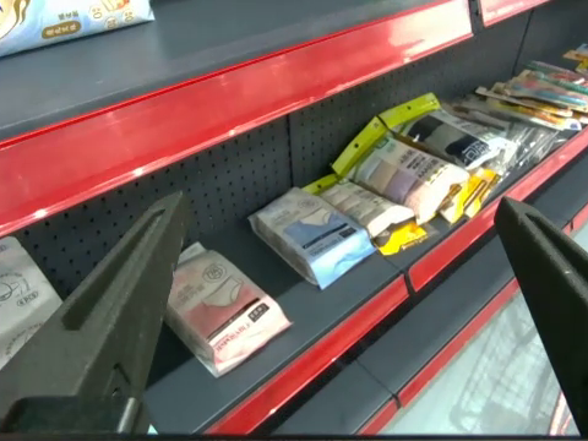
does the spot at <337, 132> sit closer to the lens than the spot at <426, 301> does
Yes
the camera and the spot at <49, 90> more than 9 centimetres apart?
Yes
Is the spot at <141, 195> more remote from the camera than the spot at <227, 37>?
Yes
